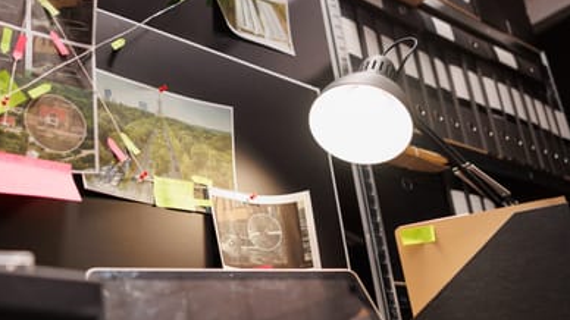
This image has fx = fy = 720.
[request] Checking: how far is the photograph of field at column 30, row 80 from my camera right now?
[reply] around 1010 mm
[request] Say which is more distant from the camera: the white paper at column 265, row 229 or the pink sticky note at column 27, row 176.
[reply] the white paper
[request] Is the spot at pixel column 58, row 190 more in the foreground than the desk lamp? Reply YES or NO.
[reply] YES
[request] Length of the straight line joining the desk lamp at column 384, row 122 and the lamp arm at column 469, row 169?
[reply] around 177 mm
